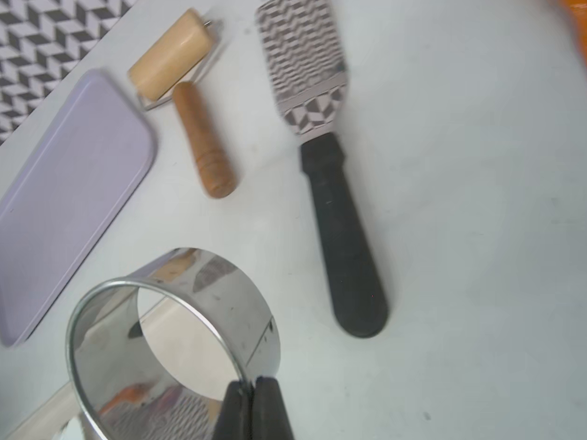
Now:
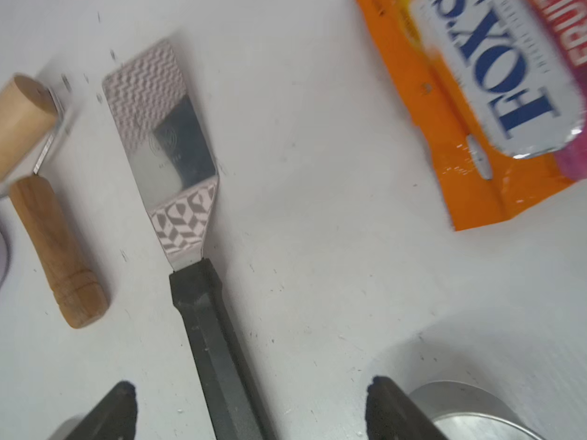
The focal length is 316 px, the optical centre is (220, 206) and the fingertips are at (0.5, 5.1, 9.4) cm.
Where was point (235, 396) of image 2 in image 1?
[353, 245]
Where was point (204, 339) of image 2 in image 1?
[328, 193]
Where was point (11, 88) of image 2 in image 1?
[186, 16]
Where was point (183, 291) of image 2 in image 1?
[313, 154]
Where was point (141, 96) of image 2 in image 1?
[288, 19]
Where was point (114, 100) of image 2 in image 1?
[264, 25]
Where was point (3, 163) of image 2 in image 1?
[169, 76]
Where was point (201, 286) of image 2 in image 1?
[331, 150]
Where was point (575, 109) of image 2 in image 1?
out of view
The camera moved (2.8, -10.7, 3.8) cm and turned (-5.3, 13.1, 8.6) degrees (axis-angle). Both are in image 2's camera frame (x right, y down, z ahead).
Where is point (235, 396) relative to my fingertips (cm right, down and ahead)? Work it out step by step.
Match in image 1: (353, 245)
Lens distortion: small
Corrected for the turn = (353, 245) rotated by (5.3, -13.1, -8.6) degrees = (276, 200)
Disparity in y = 200 − 396 = -196 px
Pixels from centre = 200 − 206 = -6 px
Depth = (focal length × move down − pixels from centre × move ahead) / disparity = (316 × (-10.7) − (-6) × 3.8) / (-196) = (-3381.2 − (-22.8)) / (-196) = -3358.4 / (-196) = 17.1 cm
Right of the camera ≈ 0.8 cm
Down from the camera ≈ 9.6 cm
From the fingertips = (right, down, depth) − fingertips = (0.8, 9.6, 17.1) − (0.5, 5.1, 9.4) = (0.3, 4.5, 7.7) cm
Between the fingers? no
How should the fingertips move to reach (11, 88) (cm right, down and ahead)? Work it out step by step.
Match in image 1: (186, 16)
Lens distortion: small, but non-square pixels can throw off triangulation
Estimated depth ≈ 24.0 cm
Right of the camera ≈ -16.0 cm
Down from the camera ≈ -8.4 cm
From the fingertips = (right, down, depth) − fingertips = (-16.0, -8.4, 24.0) − (0.5, 5.1, 9.4) = (-16.5, -13.5, 14.6) cm
Between the fingers? no
